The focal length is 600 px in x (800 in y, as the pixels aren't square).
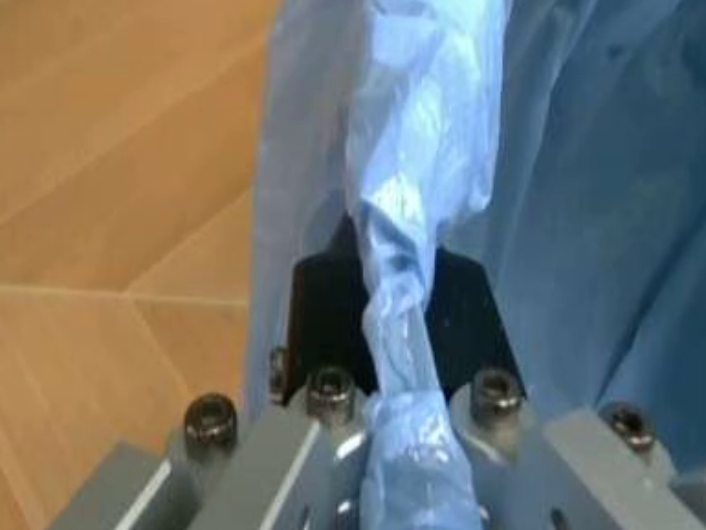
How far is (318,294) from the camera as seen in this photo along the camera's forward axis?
4.51 inches

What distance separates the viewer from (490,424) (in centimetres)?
9.4

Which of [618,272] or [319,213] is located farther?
[618,272]

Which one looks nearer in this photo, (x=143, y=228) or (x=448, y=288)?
(x=448, y=288)

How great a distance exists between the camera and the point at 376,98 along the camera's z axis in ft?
0.329

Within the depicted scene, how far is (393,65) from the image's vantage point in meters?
0.102

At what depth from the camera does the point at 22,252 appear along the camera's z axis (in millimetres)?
567

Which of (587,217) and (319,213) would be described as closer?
(319,213)

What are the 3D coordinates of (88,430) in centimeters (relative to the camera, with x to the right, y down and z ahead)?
(-22.6, 10.5, 49.4)

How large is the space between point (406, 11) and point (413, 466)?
0.058 metres

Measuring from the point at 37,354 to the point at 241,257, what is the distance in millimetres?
197

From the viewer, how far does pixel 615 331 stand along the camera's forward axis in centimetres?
24.1

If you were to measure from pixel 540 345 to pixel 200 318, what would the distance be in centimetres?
37.9

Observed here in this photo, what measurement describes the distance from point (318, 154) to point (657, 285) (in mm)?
161

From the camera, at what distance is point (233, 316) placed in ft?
1.830

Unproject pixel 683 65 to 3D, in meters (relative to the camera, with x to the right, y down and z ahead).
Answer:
(0.111, -0.051, 0.202)

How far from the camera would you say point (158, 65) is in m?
0.713
